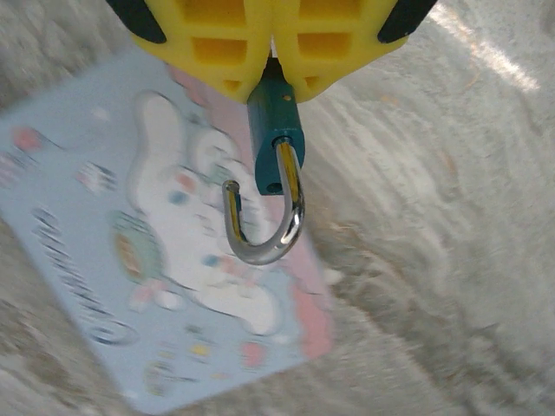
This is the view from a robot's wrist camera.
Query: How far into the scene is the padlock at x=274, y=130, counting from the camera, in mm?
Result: 75
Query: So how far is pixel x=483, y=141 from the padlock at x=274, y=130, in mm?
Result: 200
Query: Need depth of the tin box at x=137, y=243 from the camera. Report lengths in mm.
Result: 165
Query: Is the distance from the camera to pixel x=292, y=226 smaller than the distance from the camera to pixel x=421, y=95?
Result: Yep.
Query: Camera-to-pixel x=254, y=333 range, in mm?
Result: 176
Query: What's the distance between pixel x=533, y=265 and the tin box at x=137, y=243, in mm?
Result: 264
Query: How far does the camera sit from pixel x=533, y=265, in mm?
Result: 239
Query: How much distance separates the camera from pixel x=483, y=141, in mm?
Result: 220
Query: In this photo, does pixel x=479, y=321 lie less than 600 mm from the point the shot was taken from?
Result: Yep.
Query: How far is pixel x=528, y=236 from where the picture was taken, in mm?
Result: 234
